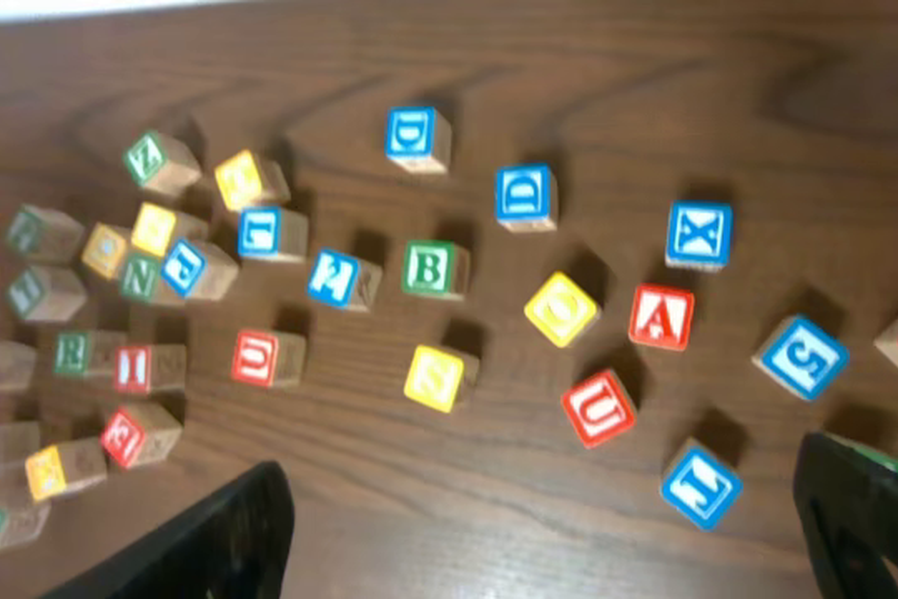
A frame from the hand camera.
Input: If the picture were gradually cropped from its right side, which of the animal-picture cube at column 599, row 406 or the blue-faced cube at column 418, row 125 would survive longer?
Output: The blue-faced cube.
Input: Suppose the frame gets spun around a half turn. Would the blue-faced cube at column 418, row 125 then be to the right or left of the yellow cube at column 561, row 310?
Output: Right.
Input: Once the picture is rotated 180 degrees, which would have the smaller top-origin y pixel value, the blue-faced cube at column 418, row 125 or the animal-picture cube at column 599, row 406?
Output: The animal-picture cube.
